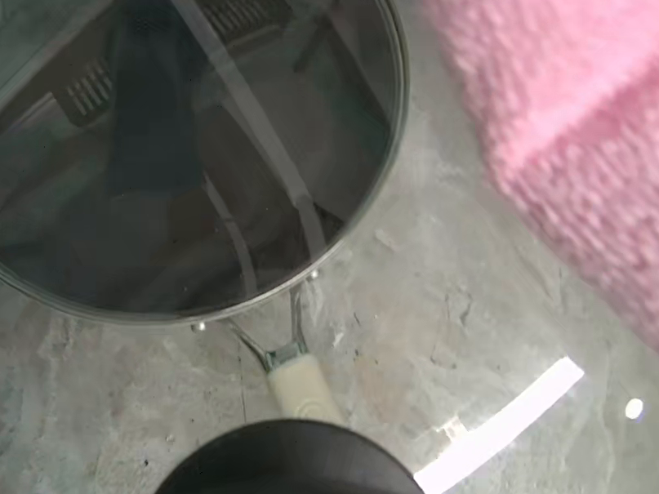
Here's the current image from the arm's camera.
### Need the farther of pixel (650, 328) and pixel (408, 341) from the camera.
It's pixel (408, 341).

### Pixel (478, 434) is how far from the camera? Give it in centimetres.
The depth is 38.5 cm.

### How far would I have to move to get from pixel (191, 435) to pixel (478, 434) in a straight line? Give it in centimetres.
Around 19.9 cm.

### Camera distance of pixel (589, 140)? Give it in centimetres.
Looks like 8.9 cm.

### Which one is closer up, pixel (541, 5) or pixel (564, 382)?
Pixel (541, 5), I think.

